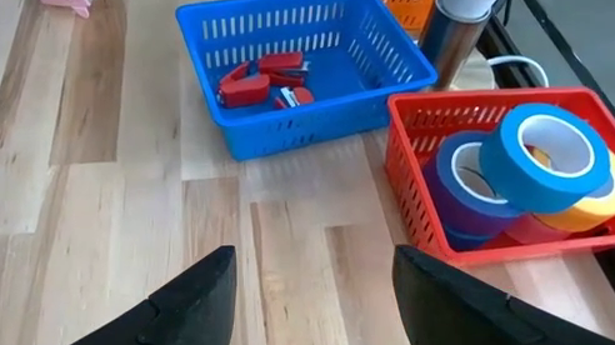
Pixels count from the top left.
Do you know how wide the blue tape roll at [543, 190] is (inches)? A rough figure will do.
Roughly 2 in.
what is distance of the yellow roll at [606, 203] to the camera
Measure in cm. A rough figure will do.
Roughly 23 cm.
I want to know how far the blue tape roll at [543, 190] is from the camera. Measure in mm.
Roughly 211 mm.
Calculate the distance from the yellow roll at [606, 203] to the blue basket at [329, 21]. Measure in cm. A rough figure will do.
Roughly 23 cm.
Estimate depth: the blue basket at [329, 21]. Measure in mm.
Roughly 331 mm.
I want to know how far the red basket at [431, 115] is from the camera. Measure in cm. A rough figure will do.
Roughly 27 cm.
